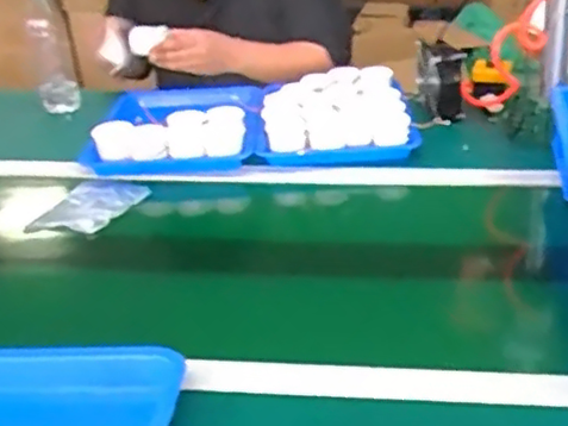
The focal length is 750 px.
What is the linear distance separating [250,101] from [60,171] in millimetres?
310

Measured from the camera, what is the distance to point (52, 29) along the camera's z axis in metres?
1.297

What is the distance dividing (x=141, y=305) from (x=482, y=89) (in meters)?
0.683

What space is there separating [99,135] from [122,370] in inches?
19.96

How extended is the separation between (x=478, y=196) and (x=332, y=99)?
0.906 feet

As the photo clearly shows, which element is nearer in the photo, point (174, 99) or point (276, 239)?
point (276, 239)

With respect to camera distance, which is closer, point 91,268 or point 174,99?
point 91,268

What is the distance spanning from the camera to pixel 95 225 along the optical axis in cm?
102.4

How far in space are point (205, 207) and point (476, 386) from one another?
54.9 cm

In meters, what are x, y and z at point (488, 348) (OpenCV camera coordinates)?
(0.366, 0.243, 1.320)

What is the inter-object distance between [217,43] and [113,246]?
46.1 centimetres

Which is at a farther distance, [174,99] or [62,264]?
[174,99]

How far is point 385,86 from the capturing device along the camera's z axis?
3.978ft

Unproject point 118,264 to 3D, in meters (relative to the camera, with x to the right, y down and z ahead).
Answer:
(-0.229, 0.072, 1.093)

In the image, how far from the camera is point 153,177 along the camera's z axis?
3.639ft

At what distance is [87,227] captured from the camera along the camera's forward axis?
102.6 centimetres

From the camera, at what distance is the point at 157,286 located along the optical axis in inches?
44.20

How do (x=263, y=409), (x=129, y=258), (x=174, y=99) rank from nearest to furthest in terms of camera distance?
(x=263, y=409), (x=129, y=258), (x=174, y=99)

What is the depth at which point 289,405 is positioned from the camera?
0.704 meters

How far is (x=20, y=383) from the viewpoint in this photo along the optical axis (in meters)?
0.732

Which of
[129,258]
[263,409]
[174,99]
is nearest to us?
[263,409]

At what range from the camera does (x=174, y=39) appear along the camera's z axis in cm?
130.2

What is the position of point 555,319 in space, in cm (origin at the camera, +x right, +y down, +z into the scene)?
(47.8, 18.9, 128.6)
